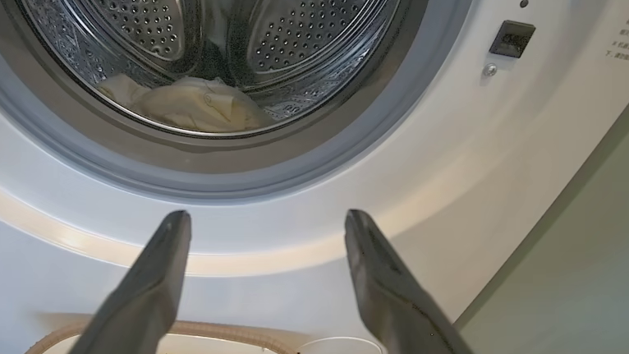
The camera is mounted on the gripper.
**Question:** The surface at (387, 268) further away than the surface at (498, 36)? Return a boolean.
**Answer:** False

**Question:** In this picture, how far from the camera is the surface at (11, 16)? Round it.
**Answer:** Roughly 27 cm.

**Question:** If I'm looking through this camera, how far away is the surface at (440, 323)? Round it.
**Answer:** About 8 cm.

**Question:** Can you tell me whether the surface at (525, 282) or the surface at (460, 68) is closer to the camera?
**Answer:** The surface at (460, 68), by the look of it.

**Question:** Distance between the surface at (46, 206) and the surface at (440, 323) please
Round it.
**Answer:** Roughly 35 cm in a straight line.

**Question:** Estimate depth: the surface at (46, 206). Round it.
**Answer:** The camera is 32 cm from the surface at (46, 206).

